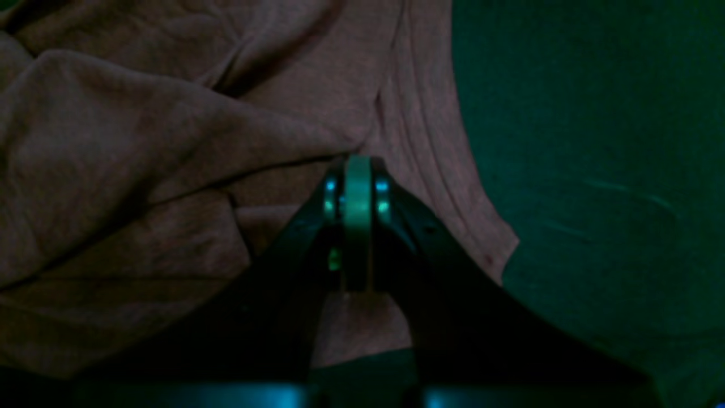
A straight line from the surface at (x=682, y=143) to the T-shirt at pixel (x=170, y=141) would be 22cm long.
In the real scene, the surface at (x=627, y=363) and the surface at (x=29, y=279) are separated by 28cm, point to point.
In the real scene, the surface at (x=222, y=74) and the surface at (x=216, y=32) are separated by 2cm, point to point.
